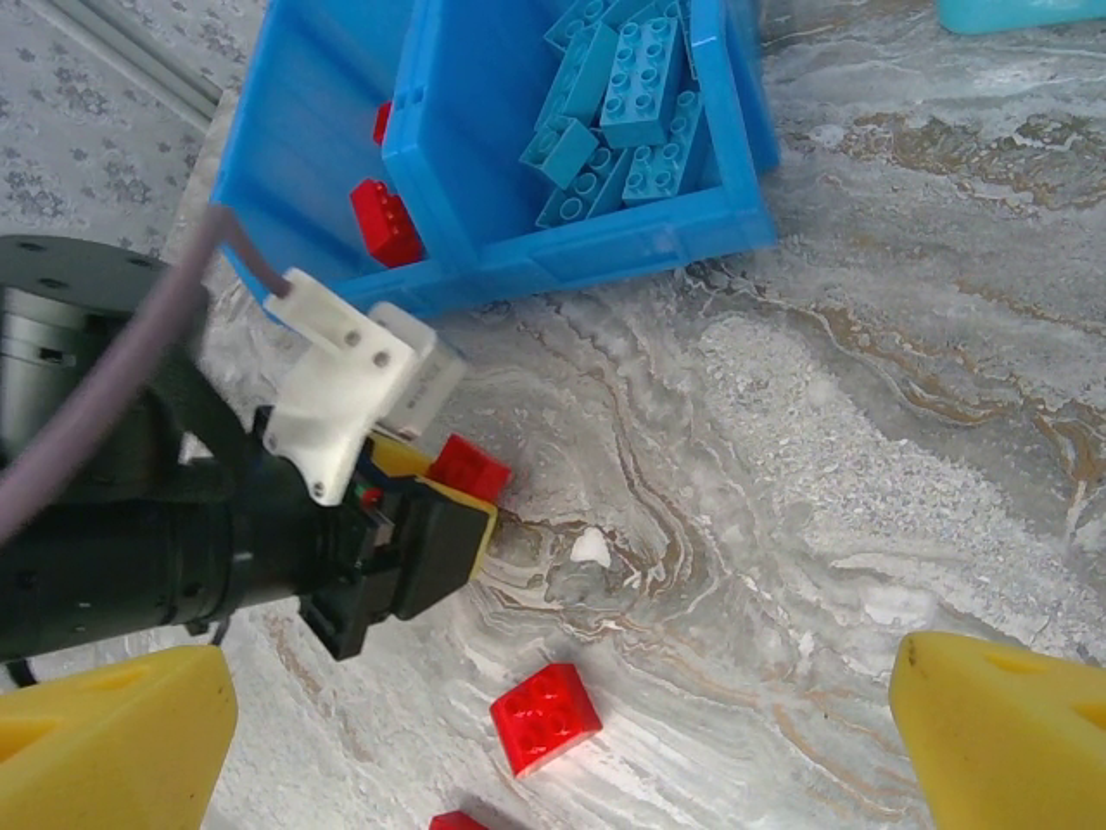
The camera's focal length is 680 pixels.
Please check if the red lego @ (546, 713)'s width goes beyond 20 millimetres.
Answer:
Yes.
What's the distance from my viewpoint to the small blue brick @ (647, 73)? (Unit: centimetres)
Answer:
34.1
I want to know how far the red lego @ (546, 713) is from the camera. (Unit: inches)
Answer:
11.5
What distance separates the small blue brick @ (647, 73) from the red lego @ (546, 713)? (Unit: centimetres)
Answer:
31.1
